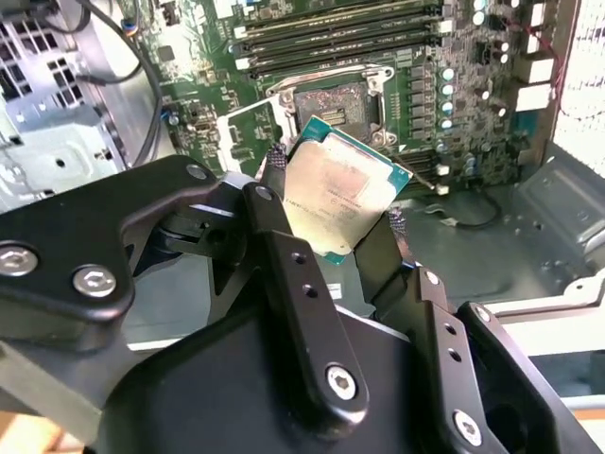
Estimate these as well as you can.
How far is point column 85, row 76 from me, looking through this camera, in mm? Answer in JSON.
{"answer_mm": 309}

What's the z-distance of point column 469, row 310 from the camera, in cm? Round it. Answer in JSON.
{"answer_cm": 11}

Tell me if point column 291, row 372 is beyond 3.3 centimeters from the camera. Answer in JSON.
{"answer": true}

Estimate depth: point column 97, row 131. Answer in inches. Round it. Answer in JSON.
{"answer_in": 10}

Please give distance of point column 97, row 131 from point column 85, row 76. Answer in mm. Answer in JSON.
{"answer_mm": 104}

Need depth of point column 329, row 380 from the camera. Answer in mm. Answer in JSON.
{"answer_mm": 61}

